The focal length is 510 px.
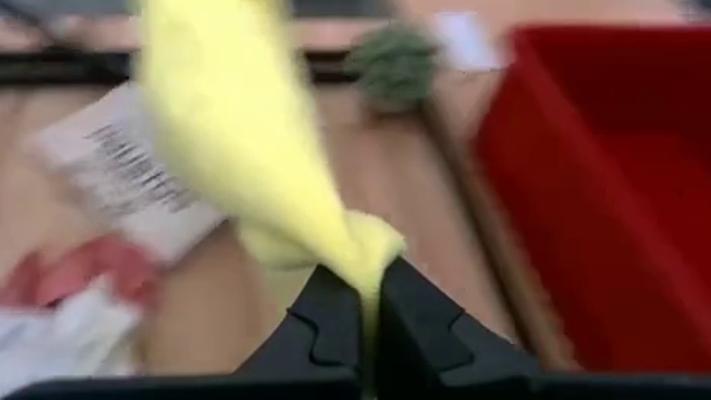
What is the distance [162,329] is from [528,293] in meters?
0.46

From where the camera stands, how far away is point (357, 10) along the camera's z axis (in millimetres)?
2439

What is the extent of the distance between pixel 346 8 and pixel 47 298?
2198 mm

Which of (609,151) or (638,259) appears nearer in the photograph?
(638,259)

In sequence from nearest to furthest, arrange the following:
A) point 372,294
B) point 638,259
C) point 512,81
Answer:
point 372,294
point 638,259
point 512,81

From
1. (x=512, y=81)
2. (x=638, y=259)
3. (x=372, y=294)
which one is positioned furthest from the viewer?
(x=512, y=81)

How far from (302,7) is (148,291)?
6.818 ft

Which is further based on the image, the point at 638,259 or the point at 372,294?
the point at 638,259

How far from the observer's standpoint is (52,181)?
644 mm

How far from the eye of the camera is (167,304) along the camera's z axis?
0.57 metres

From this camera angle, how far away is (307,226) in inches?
3.79

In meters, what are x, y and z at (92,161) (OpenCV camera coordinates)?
(-0.361, -0.053, 0.661)

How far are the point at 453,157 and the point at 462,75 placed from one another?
21.1cm

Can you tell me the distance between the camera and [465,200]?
0.77 metres

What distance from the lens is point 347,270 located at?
0.09 meters

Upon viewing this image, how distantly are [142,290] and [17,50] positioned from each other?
0.49 m

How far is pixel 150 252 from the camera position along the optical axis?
1.940 ft

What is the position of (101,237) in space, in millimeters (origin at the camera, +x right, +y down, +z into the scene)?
(-308, 46, 587)

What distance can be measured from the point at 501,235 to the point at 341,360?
2.282ft

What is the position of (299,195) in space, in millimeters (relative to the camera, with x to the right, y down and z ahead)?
(-11, -1, 100)

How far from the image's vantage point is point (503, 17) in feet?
3.57

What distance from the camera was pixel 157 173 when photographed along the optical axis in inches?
25.81

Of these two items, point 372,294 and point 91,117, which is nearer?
point 372,294
